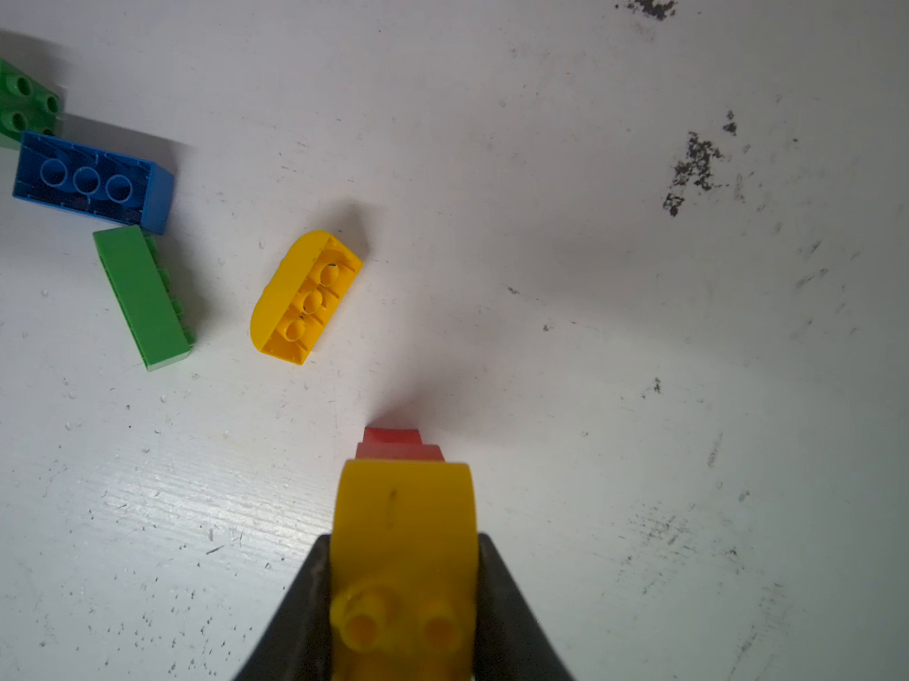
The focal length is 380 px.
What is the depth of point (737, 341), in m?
0.236
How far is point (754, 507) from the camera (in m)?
0.241
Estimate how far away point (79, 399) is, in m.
0.215
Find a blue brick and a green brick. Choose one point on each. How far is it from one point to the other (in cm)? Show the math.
Blue brick: pixel (78, 178), depth ≈ 19.1 cm
Green brick: pixel (128, 247), depth ≈ 18.4 cm
Difference across the image ≈ 4.5 cm
Depth difference = 19.1 - 18.4 = 0.7 cm
Total distance = √(difference across the image² + depth difference²) = √(4.5² + 0.7²) = 4.6 cm
